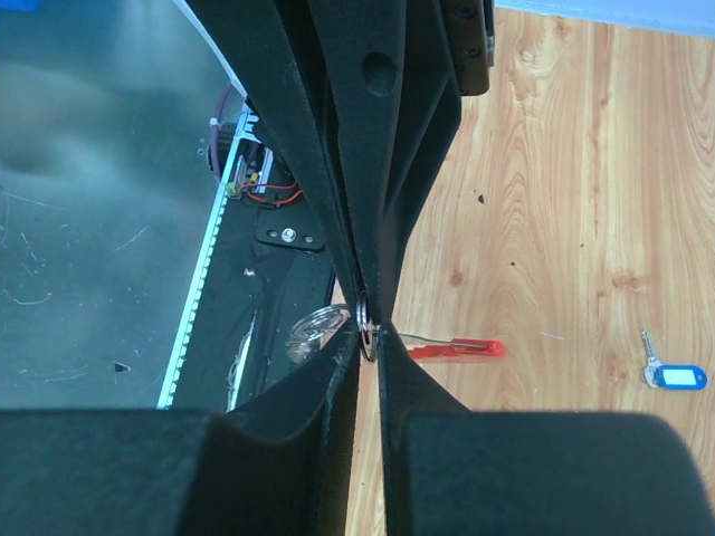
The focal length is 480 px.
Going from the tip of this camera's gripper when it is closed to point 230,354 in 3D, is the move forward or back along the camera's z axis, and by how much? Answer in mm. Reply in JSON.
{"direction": "forward", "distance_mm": 295}

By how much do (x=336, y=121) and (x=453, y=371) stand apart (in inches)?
13.87

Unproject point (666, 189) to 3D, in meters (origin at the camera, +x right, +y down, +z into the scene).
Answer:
(0.325, -0.083, 0.483)

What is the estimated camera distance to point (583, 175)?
1.609 feet

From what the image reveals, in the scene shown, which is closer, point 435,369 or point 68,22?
point 435,369

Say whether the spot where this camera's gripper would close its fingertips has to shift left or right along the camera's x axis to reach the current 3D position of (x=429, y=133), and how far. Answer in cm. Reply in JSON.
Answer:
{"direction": "right", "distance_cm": 2.0}

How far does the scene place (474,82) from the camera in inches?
5.93

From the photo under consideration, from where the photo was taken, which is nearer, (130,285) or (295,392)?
(295,392)

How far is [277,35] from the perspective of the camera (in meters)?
0.102

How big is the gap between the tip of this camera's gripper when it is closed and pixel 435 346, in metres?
0.306

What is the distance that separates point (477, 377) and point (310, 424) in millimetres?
391

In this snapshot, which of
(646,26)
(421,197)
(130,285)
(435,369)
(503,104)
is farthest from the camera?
(646,26)

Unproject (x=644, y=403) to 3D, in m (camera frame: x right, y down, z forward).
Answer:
(0.262, 0.124, 0.421)

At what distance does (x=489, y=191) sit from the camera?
488 mm

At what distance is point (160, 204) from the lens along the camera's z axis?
1.611ft

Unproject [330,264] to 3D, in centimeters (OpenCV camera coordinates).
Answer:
(-2.6, -0.4, 46.8)

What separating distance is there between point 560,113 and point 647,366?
0.918 feet

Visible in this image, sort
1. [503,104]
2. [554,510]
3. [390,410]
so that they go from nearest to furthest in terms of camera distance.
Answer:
[554,510]
[390,410]
[503,104]

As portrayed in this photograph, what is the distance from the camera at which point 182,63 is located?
54.3 cm

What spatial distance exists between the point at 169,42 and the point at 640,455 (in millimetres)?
629

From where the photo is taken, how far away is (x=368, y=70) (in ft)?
0.343

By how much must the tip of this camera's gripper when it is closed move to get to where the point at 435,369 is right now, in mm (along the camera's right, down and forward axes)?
(68, 74, 287)

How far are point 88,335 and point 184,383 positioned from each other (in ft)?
0.335

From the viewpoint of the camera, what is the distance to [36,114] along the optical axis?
0.526m

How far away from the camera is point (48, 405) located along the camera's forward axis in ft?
1.429

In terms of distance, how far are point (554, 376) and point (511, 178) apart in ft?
0.671
